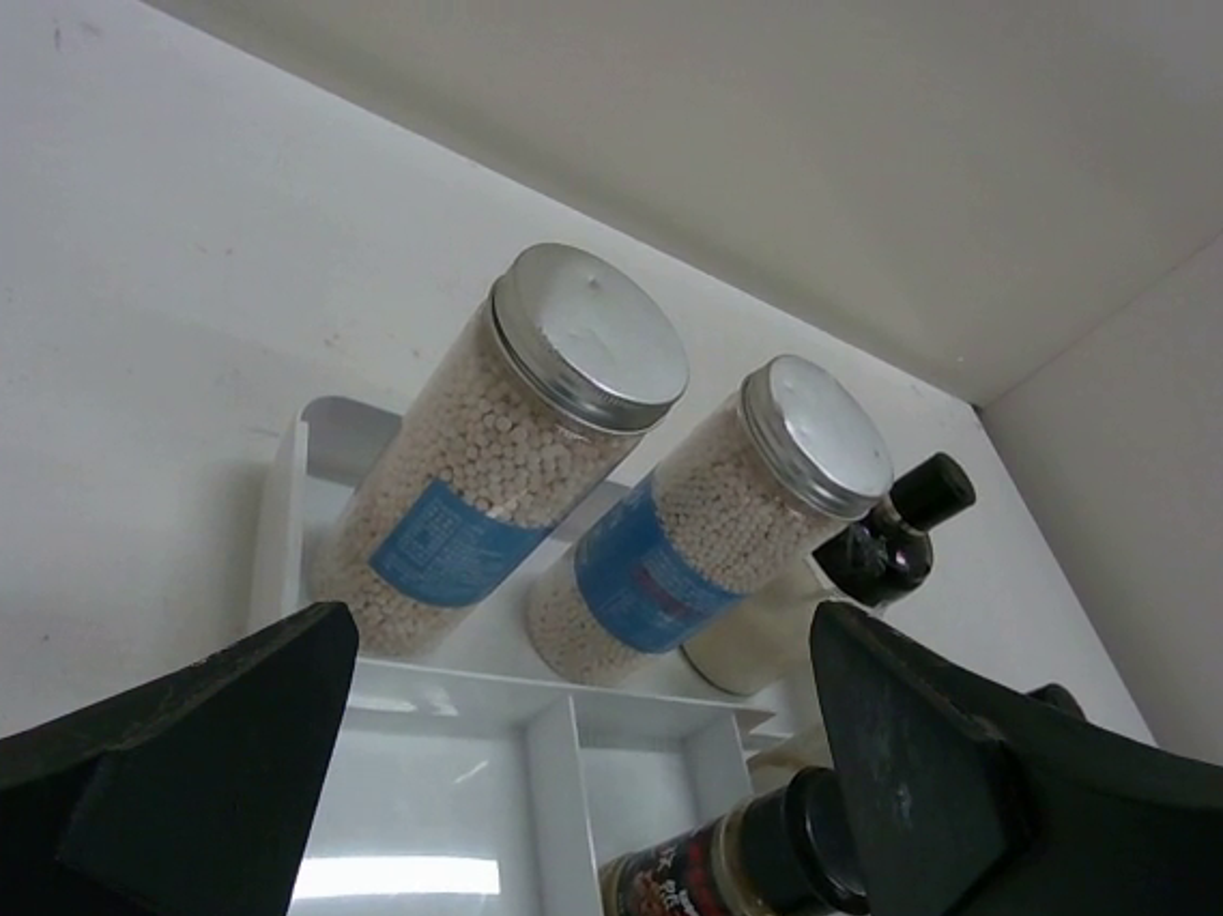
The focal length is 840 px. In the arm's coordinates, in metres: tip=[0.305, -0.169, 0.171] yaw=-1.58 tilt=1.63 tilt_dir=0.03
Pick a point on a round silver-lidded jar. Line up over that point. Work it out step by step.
Round silver-lidded jar: at (566, 366)
Going straight down, the gripper lands at: (284, 887)
Offset right in the image ≈ -0.003 m
Offset up in the image ≈ 0.080 m
Image right, in the arm's axes = (cos(yaw), sin(yaw)) = (cos(-1.58), sin(-1.58)) = (-0.009, -1.000)
Image up, in the arm's axes = (-sin(yaw), cos(yaw)) = (1.000, -0.009)
Move = offset right · image right + offset up · image up = -0.003 · (-0.009, -1.000) + 0.080 · (1.000, -0.009) = (0.080, 0.002) m
New position = tip + move = (0.305, -0.169) + (0.080, 0.002) = (0.385, -0.167) m
Length of the move = √(0.080² + 0.002²) = 0.080 m
Lined up before the move (within 0.02 m)? 0.080 ≥ 0.02, so no
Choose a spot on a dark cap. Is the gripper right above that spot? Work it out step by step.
Dark cap: at (933, 493)
Going straight down, the gripper lands at: (284, 887)
Offset right in the image ≈ 0.170 m
Offset up in the image ≈ 0.144 m
Image right, in the arm's axes = (cos(yaw), sin(yaw)) = (cos(-1.58), sin(-1.58)) = (-0.009, -1.000)
Image up, in the arm's axes = (-sin(yaw), cos(yaw)) = (1.000, -0.009)
Move = offset right · image right + offset up · image up = 0.170 · (-0.009, -1.000) + 0.144 · (1.000, -0.009) = (0.142, -0.171) m
New position = tip + move = (0.305, -0.169) + (0.142, -0.171) = (0.447, -0.340) m
Length of the move = √(0.142² + (-0.171)²) = 0.222 m
Lined up (within 0.02 m)? 0.222 ≥ 0.02, so no
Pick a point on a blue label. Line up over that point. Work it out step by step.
Blue label: at (637, 585)
Going straight down, the gripper lands at: (284, 887)
Offset right in the image ≈ 0.079 m
Offset up in the image ≈ 0.104 m
Image right, in the arm's axes = (cos(yaw), sin(yaw)) = (cos(-1.58), sin(-1.58)) = (-0.009, -1.000)
Image up, in the arm's axes = (-sin(yaw), cos(yaw)) = (1.000, -0.009)
Move = offset right · image right + offset up · image up = 0.079 · (-0.009, -1.000) + 0.104 · (1.000, -0.009) = (0.103, -0.080) m
New position = tip + move = (0.305, -0.169) + (0.103, -0.080) = (0.408, -0.249) m
Length of the move = √(0.103² + (-0.080)²) = 0.130 m
Lined up before the move (within 0.02 m)? 0.130 ≥ 0.02, so no
